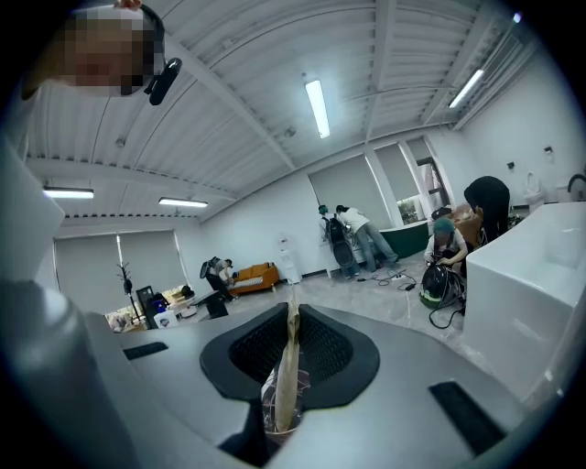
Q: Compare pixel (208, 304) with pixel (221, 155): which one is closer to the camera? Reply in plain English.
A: Pretty sure it's pixel (208, 304).
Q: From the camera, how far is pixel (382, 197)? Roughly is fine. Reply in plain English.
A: 2.9 metres, roughly.
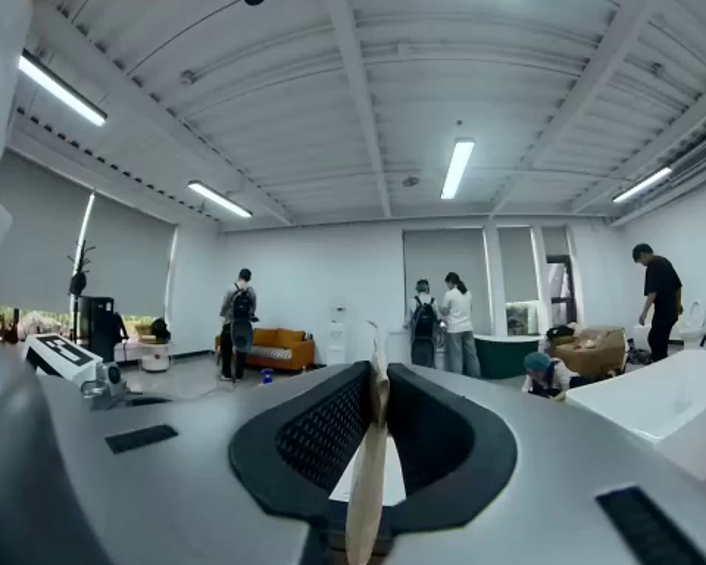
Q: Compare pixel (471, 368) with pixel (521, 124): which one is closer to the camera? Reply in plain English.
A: Pretty sure it's pixel (521, 124).
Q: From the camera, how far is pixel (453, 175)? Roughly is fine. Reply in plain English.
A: 2.1 metres, roughly.
